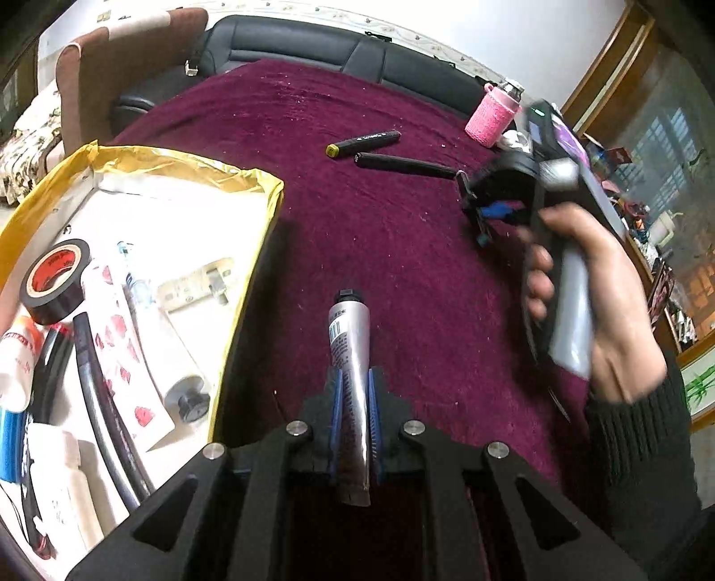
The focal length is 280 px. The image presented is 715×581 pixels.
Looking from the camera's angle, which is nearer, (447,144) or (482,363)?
(482,363)

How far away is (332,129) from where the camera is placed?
0.294 m

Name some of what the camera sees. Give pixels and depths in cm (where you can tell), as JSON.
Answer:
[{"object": "yellow-edged box", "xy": [250, 267], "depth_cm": 11.4}, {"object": "black sofa", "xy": [335, 48]}, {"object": "black hose", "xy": [103, 424]}, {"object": "silver tube", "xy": [351, 339], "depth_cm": 12.3}, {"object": "maroon tablecloth", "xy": [402, 267], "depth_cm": 20.3}]

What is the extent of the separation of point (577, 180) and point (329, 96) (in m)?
0.406

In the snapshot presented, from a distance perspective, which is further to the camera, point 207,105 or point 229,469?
point 207,105

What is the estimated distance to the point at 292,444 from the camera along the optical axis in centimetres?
7.0

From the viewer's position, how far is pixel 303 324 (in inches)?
6.04

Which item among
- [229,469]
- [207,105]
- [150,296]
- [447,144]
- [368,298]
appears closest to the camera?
[229,469]

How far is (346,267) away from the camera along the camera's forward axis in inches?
7.30

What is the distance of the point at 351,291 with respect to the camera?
0.148 m

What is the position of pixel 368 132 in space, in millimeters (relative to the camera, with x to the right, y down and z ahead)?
(18, -225, 319)

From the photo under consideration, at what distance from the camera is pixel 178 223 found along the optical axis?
0.149 m

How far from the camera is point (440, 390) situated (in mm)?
160

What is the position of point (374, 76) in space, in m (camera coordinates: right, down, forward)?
(0.094, -1.098, 1.010)

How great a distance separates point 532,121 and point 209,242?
22.9 cm

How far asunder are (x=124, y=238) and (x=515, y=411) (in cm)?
30.3

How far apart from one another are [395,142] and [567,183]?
0.267 m

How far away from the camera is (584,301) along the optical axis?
0.106 metres
